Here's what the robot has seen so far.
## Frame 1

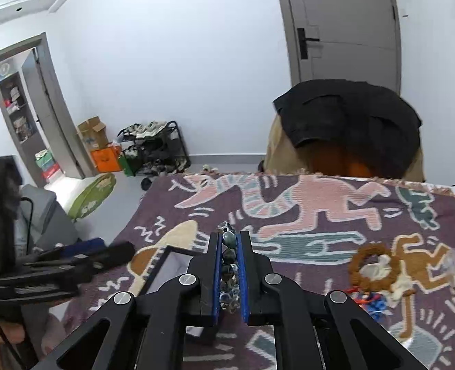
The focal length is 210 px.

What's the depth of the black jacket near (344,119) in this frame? The black jacket near (344,119) appears at a camera distance of 520mm.
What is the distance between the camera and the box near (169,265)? The box near (169,265) sits 297mm from the camera.
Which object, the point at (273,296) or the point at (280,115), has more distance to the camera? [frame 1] Between the point at (273,296) and the point at (280,115), the object deeper in the scene is the point at (280,115).
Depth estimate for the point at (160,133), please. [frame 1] The depth of the point at (160,133) is 1737mm.
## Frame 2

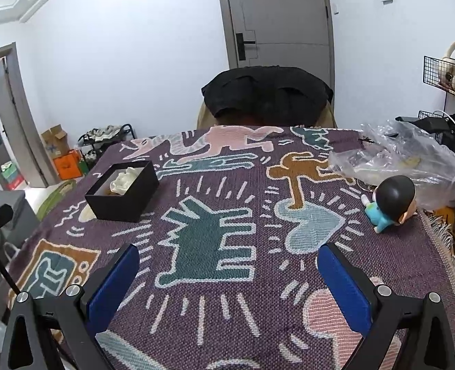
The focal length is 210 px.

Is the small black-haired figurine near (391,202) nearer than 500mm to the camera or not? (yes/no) Yes
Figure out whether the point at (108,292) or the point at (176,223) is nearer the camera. Of the point at (176,223) and the point at (108,292), the camera is closer to the point at (108,292).
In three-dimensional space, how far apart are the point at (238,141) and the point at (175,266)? As the crow flies, the point at (238,141) to the point at (175,266) is 375mm.
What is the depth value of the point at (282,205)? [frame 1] The point at (282,205) has a depth from the camera of 405mm.
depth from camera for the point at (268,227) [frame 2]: The distance between the camera and the point at (268,227) comes out to 301mm.
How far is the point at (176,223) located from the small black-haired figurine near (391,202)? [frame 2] Between the point at (176,223) and the small black-haired figurine near (391,202), the distance is 318mm.
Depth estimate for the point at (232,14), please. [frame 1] The point at (232,14) is at a depth of 1151mm.
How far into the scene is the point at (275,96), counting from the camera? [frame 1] From where the picture was taken, the point at (275,96) is about 1484mm away.
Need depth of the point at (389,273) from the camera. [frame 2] The distance from the camera to the point at (389,273) is 194mm.
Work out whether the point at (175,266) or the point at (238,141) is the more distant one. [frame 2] Of the point at (175,266) and the point at (238,141), the one with the larger depth is the point at (238,141).
